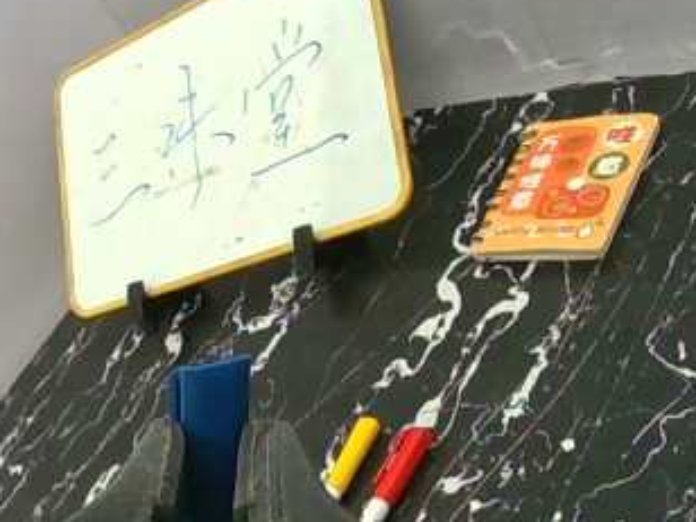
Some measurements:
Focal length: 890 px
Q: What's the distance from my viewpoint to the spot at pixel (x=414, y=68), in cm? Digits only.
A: 67.5
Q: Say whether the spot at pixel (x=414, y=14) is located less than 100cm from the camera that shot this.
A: yes
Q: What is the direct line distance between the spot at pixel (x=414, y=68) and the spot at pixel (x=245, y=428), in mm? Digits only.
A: 567
